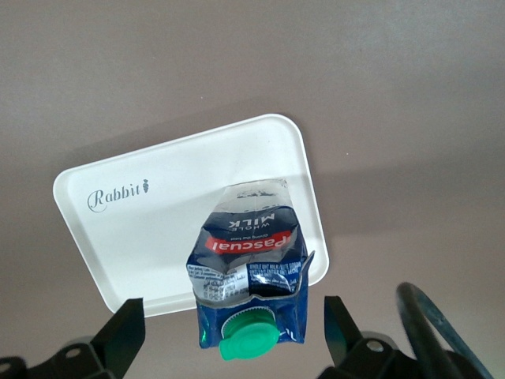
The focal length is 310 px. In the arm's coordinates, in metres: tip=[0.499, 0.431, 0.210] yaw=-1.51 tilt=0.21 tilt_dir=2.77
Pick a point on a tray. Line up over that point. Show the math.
Tray: pixel (158, 228)
Spot straight below the gripper: (234, 301)
Gap right in the picture ≈ -0.125 m
Gap up in the picture ≈ -0.051 m (measured parallel to the ground, though from here the point appears above the landing spot)
Picture right, in the arm's axes = (cos(yaw), sin(yaw)) = (cos(-1.51), sin(-1.51)) = (0.061, -0.998)
Picture up, in the arm's axes = (-sin(yaw), cos(yaw)) = (0.998, 0.061)
Move = gap right × picture right + gap up × picture up = -0.125 × (0.061, -0.998) + (-0.051) × (0.998, 0.061) = (-0.059, 0.122) m
Target = tip + move = (0.499, 0.431) + (-0.059, 0.122) = (0.440, 0.553) m
Length of the move = √((-0.059)² + 0.122²) = 0.136 m
Lined up already (within 0.02 m)? 0.136 ≥ 0.02, so no
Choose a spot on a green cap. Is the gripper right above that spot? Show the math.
Green cap: pixel (246, 338)
Spot straight below the gripper: (234, 301)
Gap right in the picture ≈ 0.007 m
Gap up in the picture ≈ -0.018 m
Picture right, in the arm's axes = (cos(yaw), sin(yaw)) = (cos(-1.51), sin(-1.51)) = (0.061, -0.998)
Picture up, in the arm's axes = (-sin(yaw), cos(yaw)) = (0.998, 0.061)
Move = gap right × picture right + gap up × picture up = 0.007 × (0.061, -0.998) + (-0.018) × (0.998, 0.061) = (-0.018, -0.008) m
Target = tip + move = (0.499, 0.431) + (-0.018, -0.008) = (0.481, 0.423) m
Length of the move = √((-0.018)² + (-0.008)²) = 0.01970 m
Lined up (within 0.02 m)? 0.01970 < 0.02, so yes
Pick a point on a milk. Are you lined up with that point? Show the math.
Milk: pixel (248, 265)
Spot straight below the gripper: (234, 301)
Gap right in the picture ≈ 0.008 m
Gap up in the picture ≈ 0.021 m
Picture right, in the arm's axes = (cos(yaw), sin(yaw)) = (cos(-1.51), sin(-1.51)) = (0.061, -0.998)
Picture up, in the arm's axes = (-sin(yaw), cos(yaw)) = (0.998, 0.061)
Move = gap right × picture right + gap up × picture up = 0.008 × (0.061, -0.998) + 0.021 × (0.998, 0.061) = (0.021, -0.007) m
Target = tip + move = (0.499, 0.431) + (0.021, -0.007) = (0.520, 0.424) m
Length of the move = √(0.021² + (-0.007)²) = 0.022 m
Lined up (within 0.02 m)? 0.022 ≥ 0.02, so no
